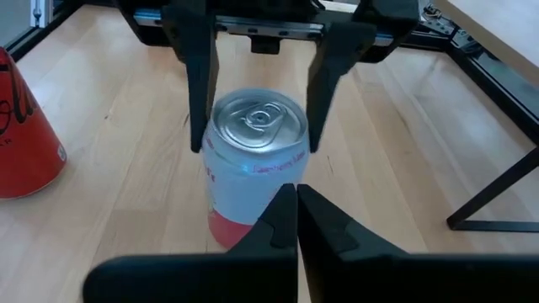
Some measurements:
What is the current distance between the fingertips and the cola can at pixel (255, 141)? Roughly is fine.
Looks like 4 cm.
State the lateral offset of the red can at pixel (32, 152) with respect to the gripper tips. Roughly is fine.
19 cm to the left, roughly.
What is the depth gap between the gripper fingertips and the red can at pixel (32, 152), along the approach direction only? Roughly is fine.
Estimated 10 cm.
